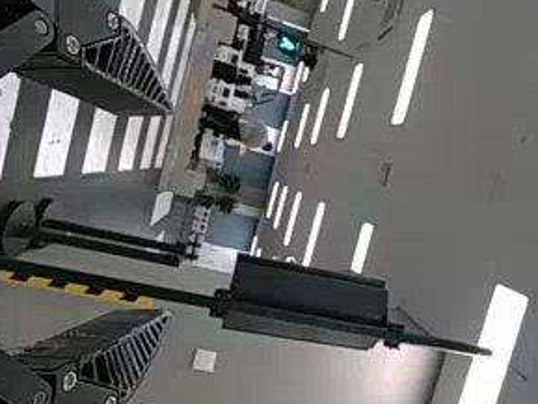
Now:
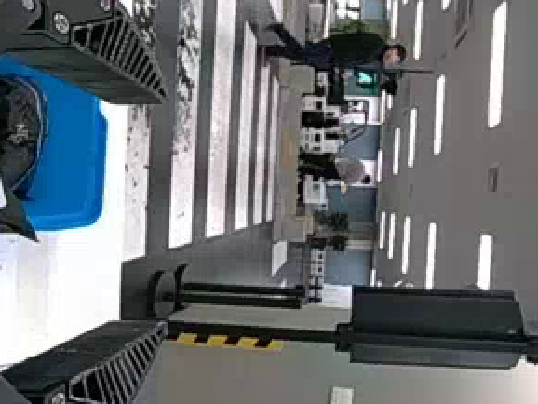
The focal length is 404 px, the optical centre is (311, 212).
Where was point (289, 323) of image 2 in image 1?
[163, 281]
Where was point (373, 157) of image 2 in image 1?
[278, 126]
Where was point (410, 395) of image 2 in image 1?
[272, 363]
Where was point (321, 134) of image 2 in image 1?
[230, 90]
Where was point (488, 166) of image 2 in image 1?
[383, 161]
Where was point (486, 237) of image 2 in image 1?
[368, 225]
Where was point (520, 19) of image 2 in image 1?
[443, 32]
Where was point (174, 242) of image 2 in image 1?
[41, 171]
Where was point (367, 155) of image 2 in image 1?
[273, 122]
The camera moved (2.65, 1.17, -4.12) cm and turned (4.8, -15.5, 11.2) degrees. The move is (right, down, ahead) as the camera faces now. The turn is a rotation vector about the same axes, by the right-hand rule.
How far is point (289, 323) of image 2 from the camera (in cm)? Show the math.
Match in image 1: (163, 281)
Lens distortion: small
Corrected for the turn = (163, 281) rotated by (-4.8, 15.5, -11.2) degrees = (295, 328)
Disparity in x = 295 - 289 = 6 px, too small to triangulate
Depth by eye ≈ 268.3 cm
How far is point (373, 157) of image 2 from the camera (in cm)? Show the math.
Match in image 1: (278, 126)
Lens distortion: small
Corrected for the turn = (278, 126) rotated by (-4.8, 15.5, -11.2) degrees = (374, 157)
Disparity in x = 374 - 373 = 1 px, too small to triangulate
Depth by eye ≈ 1209.5 cm
